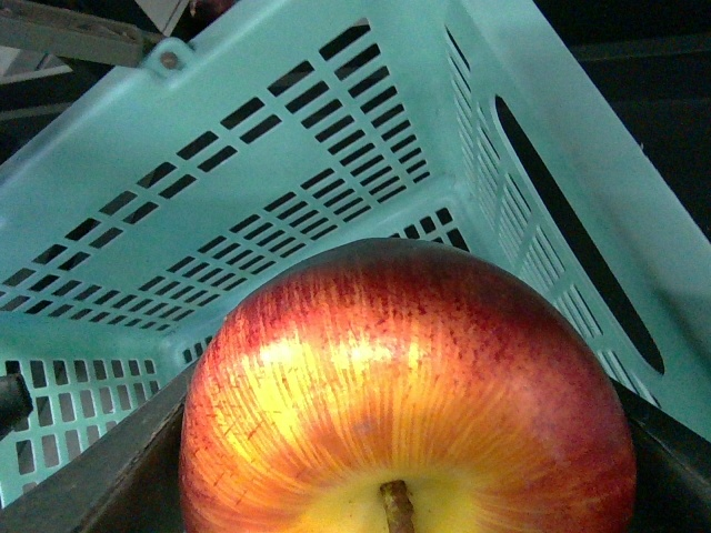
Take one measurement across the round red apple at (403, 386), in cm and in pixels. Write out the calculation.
Physical size ≈ 6.7 cm
Edges: (190, 386), (612, 386)
Apparent size = 612 − 190 = 422 px
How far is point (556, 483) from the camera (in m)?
0.061
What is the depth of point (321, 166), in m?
0.279
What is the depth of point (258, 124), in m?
0.242
